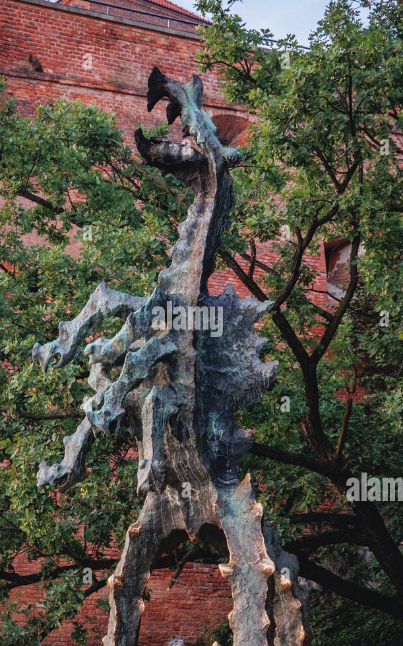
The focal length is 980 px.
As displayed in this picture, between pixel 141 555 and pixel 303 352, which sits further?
pixel 303 352

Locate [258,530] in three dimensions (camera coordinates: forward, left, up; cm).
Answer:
(641, -37, -137)

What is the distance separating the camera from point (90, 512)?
10199 millimetres

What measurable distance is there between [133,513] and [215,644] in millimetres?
4159

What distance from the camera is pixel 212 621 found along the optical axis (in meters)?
16.2

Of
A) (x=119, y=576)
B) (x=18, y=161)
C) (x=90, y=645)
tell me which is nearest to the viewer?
(x=119, y=576)

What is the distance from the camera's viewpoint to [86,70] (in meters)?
19.9

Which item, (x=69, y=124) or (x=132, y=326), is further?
(x=69, y=124)

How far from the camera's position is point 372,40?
1037cm

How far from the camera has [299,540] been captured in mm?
10324

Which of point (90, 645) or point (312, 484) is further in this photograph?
point (90, 645)

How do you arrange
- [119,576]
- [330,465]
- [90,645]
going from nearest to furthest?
[119,576], [330,465], [90,645]

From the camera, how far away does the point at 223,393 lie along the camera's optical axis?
7.12 metres

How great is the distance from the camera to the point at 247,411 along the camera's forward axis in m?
10.5

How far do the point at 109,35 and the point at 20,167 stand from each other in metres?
9.22

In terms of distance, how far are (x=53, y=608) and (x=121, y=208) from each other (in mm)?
4824

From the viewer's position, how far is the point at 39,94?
1902cm

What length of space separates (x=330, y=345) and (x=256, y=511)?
7044 mm

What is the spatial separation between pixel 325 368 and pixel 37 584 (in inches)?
217

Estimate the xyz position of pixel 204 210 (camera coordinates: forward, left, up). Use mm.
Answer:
(7293, -24, 834)

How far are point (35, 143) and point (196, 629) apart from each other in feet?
28.0

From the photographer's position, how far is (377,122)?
466 inches

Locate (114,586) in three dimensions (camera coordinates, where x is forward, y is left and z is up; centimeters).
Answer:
(640, 57, -174)
